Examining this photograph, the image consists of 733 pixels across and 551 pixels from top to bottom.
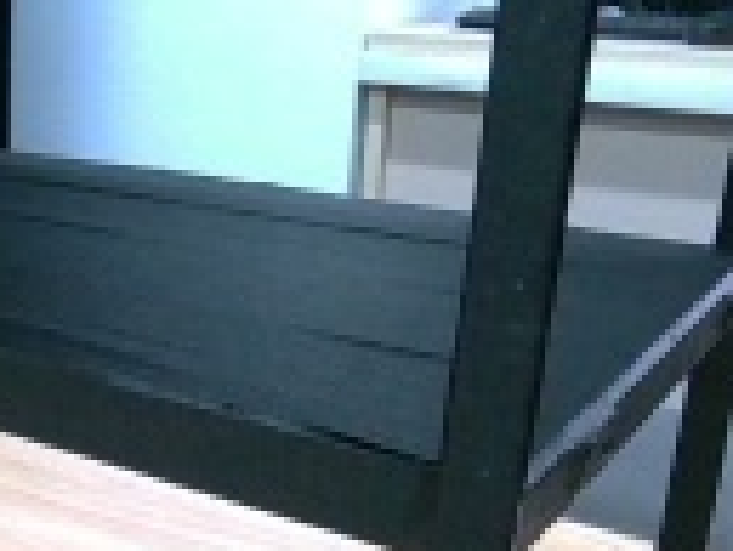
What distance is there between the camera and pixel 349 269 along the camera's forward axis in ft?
0.95

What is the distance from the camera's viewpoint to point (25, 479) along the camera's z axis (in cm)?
51.4

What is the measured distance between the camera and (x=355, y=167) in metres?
1.71

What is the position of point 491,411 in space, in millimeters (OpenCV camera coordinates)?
(15, 18, 167)

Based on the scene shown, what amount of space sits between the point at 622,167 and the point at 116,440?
146.3 cm

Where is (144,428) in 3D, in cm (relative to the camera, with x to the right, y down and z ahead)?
(-3.5, 2.4, 19.2)

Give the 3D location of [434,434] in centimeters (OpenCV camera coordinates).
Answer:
(0.9, 2.4, 18.6)

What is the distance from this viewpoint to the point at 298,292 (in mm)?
261

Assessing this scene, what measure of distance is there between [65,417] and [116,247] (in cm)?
9.8

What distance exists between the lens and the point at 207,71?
175.1 cm

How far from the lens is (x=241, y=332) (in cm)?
22.8

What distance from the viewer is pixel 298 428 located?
0.599 feet

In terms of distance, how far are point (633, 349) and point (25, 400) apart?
112 millimetres

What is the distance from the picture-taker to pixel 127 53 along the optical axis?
1.80 meters

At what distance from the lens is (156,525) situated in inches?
19.21
